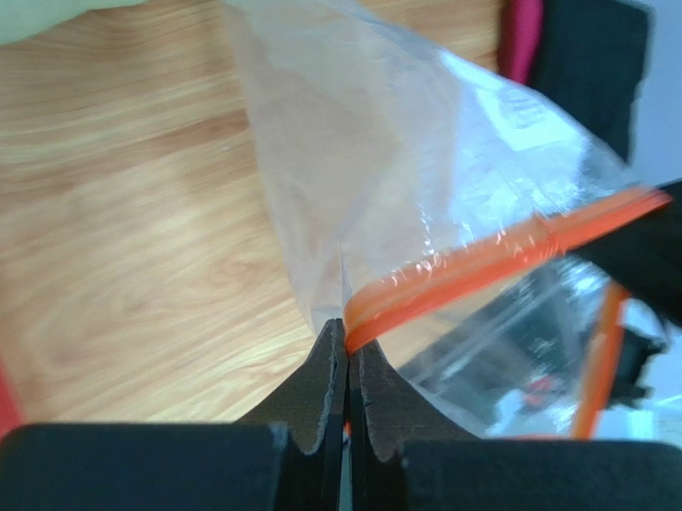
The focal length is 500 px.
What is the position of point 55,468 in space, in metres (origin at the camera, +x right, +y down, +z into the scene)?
(-0.018, 0.014, 0.031)

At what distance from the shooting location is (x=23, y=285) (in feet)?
0.965

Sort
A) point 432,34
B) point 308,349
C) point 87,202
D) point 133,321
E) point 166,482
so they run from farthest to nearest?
1. point 432,34
2. point 308,349
3. point 133,321
4. point 87,202
5. point 166,482

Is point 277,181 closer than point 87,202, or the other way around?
point 87,202

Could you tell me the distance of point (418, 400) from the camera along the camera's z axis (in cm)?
8.6

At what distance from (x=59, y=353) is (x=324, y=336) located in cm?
25.5

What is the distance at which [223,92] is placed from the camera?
1.146 ft

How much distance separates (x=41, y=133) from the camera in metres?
0.290

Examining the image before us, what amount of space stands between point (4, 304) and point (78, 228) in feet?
0.196

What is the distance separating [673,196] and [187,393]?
12.71 inches

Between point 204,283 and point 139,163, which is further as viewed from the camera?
point 204,283

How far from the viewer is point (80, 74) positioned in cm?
29.7

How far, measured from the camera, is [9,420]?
22.9 centimetres

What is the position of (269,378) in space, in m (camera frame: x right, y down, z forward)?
(-0.058, 0.100, 0.404)

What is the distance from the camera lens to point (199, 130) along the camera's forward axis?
34.3 centimetres

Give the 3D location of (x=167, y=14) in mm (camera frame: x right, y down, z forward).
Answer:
(-110, -153, 321)

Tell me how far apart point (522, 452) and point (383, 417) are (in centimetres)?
4.7

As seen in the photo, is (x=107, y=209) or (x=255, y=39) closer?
(x=107, y=209)

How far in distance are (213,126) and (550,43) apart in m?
0.352

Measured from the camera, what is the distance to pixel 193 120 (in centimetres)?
33.9

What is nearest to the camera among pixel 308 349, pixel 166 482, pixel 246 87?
pixel 166 482

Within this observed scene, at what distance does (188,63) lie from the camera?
333 mm

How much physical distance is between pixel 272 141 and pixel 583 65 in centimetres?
36.5
